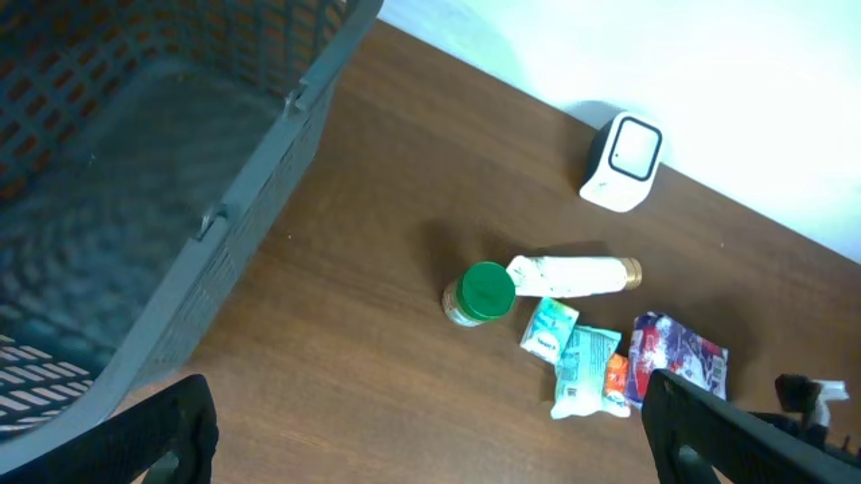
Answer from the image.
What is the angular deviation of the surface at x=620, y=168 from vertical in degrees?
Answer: 76°
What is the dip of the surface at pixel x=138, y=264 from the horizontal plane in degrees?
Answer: 0°
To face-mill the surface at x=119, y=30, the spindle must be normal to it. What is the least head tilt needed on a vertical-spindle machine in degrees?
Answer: 85°
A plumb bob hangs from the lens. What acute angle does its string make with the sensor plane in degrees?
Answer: 66°
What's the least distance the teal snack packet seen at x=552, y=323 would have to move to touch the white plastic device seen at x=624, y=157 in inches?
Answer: 7.1 inches
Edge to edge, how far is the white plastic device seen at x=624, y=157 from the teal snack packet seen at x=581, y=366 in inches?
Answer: 7.6 inches
